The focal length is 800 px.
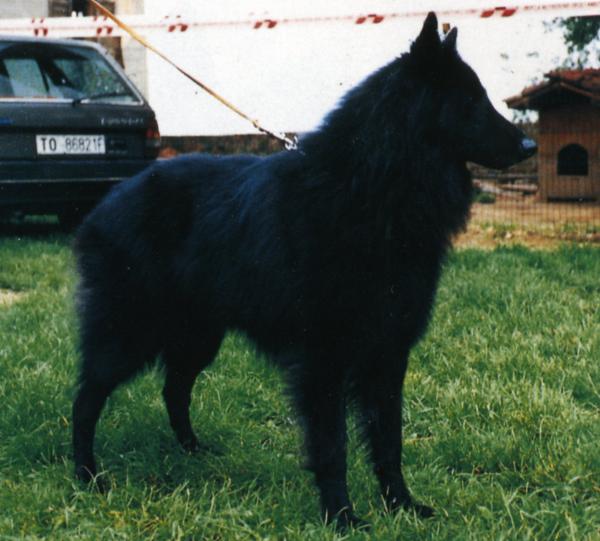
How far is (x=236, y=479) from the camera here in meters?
2.65

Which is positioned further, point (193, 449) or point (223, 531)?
point (193, 449)

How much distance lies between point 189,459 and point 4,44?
4.59 meters

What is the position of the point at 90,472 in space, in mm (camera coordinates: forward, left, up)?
(2658, 698, -673)

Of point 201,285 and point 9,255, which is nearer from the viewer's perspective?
point 201,285

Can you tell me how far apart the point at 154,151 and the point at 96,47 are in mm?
1002

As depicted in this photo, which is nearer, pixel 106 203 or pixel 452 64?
pixel 452 64

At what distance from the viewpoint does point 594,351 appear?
368 cm

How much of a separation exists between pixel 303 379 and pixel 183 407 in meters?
0.82

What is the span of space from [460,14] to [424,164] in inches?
155

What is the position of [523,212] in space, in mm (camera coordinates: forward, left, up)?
(9906, -2774, 720)

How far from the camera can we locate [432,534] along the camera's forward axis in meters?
2.21

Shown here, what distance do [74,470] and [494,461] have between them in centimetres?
141

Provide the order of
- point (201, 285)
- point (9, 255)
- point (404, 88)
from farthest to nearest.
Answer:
point (9, 255), point (201, 285), point (404, 88)

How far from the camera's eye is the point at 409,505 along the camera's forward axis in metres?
2.43

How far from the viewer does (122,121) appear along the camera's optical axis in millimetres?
6512

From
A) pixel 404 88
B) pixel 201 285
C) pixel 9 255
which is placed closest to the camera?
pixel 404 88

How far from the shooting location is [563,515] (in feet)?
7.41

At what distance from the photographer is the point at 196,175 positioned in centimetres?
269

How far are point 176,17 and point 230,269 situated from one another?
447 centimetres

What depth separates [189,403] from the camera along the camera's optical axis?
9.91ft

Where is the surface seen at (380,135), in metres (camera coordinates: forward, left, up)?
(2.20, -0.22, 0.37)

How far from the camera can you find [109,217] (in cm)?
275
